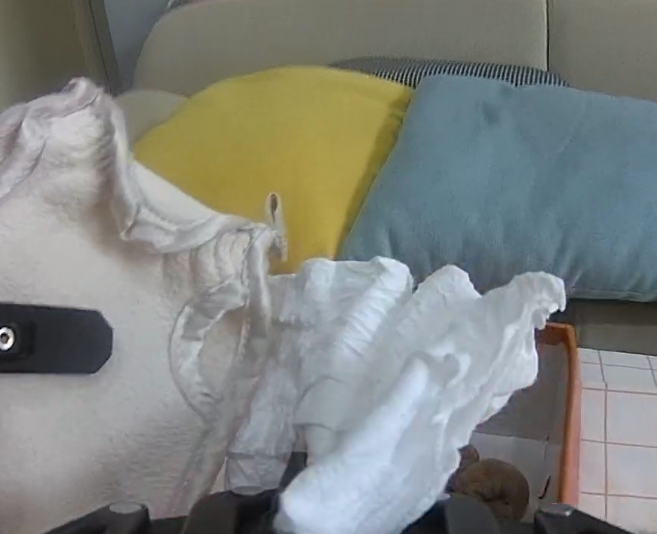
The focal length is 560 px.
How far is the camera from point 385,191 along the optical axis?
0.575m

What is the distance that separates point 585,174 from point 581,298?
125 millimetres

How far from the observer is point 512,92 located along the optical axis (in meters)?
0.694

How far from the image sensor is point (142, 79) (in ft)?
4.300

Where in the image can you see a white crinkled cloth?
(412,371)

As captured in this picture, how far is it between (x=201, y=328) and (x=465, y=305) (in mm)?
70

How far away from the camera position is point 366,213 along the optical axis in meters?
0.567

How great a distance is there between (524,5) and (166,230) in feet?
3.560

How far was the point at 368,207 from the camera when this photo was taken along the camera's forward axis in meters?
0.572

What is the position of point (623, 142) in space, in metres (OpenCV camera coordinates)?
(0.323, -0.147, 0.559)

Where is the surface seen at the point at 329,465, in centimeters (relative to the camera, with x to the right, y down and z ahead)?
(0.0, 3.2, 8.7)

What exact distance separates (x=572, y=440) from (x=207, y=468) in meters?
0.196

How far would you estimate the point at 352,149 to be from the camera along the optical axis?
65.5cm

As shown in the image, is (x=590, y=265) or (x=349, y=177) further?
(x=349, y=177)

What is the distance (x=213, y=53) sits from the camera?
1248mm

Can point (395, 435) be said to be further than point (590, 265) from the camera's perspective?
No

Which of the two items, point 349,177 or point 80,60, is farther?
point 80,60

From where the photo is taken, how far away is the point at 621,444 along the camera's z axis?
371mm
